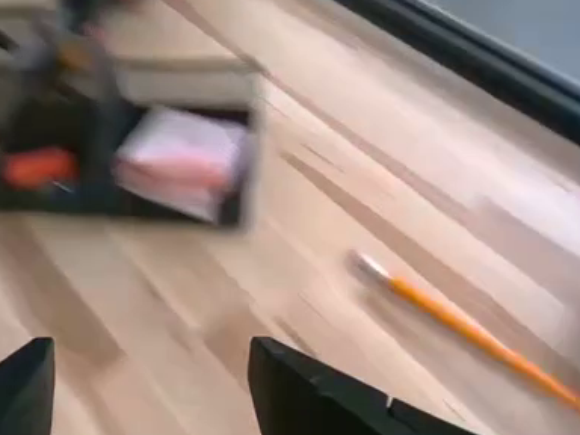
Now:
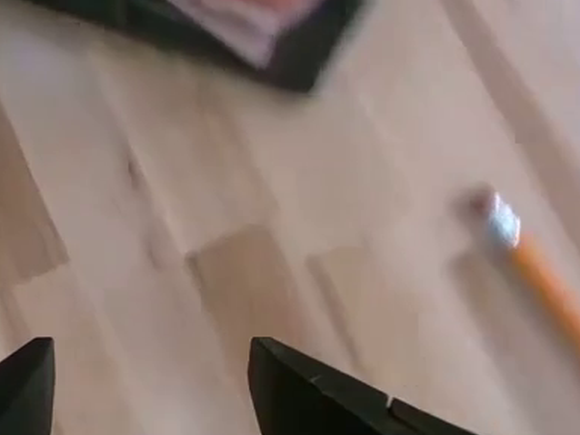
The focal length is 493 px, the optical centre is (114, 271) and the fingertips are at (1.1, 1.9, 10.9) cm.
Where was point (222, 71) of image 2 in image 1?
[192, 228]
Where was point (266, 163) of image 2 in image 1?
[233, 270]
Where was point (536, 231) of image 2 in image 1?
[399, 271]
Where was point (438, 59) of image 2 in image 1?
[306, 196]
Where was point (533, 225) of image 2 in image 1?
[396, 268]
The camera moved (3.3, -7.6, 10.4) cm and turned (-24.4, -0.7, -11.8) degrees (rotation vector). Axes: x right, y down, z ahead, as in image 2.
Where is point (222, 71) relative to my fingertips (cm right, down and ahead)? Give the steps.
Same point in image 1: (192, 228)
Lens distortion: small
Without the rotation = (192, 228) rotated by (24.4, 0.7, 11.8) degrees = (241, 16)
Disparity in y = 16 - 71 = -55 px
Pixels from centre = 16 - 271 = -255 px
Depth = (focal length * move down - pixels from centre * move ahead) / disparity = (493 * (-7.6) - (-255) * 10.4) / (-55) = (-3746.8 - (-2652)) / (-55) = -1094.8 / (-55) = 19.9 cm
Right of the camera = (x - centre x) * depth / focal length = (222 - 114) * 19.9 / 493 = 4.4 cm
Down from the camera = (y - centre y) * depth / focal length = (71 - 271) * 19.9 / 493 = -8.1 cm
Offset = (right, down, depth) - fingertips = (4.4, -8.1, 19.9) - (1.1, 1.9, 10.9) = (3.3, -10.0, 9.0) cm
Between the fingers? no
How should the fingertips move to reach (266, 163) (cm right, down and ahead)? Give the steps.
Same point in image 1: (233, 270)
Lens distortion: small
Without the rotation = (233, 270) rotated by (24.4, 0.7, 11.8) degrees = (271, 76)
Disparity in y = 76 - 163 = -87 px
Pixels from centre = 76 - 271 = -195 px
Depth = (focal length * move down - pixels from centre * move ahead) / disparity = (493 * (-7.6) - (-195) * 10.4) / (-87) = (-3746.8 - (-2028)) / (-87) = -1718.8 / (-87) = 19.8 cm
Right of the camera = (x - centre x) * depth / focal length = (266 - 114) * 19.8 / 493 = 6.1 cm
Down from the camera = (y - centre y) * depth / focal length = (163 - 271) * 19.8 / 493 = -4.3 cm
Offset = (right, down, depth) - fingertips = (6.1, -4.3, 19.8) - (1.1, 1.9, 10.9) = (5.0, -6.2, 8.9) cm
Between the fingers? no
